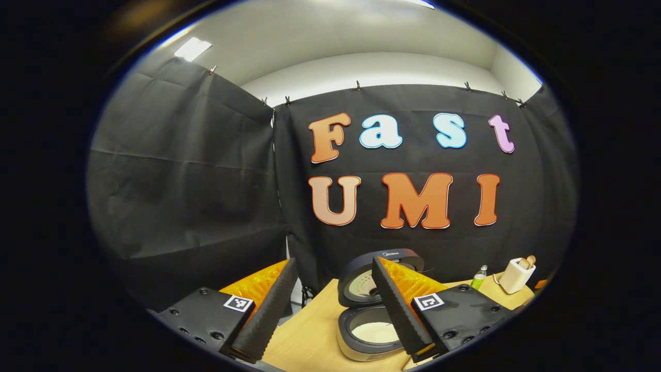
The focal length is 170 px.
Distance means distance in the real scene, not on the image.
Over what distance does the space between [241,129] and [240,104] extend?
188mm

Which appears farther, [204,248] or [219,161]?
[219,161]

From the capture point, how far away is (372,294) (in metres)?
0.376

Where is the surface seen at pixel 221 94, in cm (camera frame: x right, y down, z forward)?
(-59.4, -57.6, 60.4)

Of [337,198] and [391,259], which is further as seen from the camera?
[337,198]

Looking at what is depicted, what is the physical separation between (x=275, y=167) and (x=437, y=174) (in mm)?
1009

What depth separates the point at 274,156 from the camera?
43.09 inches

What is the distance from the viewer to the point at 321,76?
101.2 centimetres

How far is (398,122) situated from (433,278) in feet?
3.377

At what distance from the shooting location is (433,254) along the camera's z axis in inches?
27.51

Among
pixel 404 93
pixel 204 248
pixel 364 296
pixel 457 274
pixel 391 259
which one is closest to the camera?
pixel 391 259

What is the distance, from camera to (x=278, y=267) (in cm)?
12.3

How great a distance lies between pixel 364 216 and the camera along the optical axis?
2.845ft

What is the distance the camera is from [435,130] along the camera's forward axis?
724 millimetres

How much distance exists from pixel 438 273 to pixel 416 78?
1414mm

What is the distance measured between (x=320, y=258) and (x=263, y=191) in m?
0.651

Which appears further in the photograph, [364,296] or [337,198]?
[337,198]

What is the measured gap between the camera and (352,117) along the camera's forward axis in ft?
2.974

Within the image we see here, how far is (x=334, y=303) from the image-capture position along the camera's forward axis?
61.5cm

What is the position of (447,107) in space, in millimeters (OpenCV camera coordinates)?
(691, -545, 685)

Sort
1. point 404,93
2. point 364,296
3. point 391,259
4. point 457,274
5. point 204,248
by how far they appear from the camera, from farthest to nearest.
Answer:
point 404,93
point 457,274
point 204,248
point 364,296
point 391,259

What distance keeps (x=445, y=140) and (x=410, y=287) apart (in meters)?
0.908

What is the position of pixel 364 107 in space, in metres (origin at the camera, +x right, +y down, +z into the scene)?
(0.199, -0.560, 0.883)
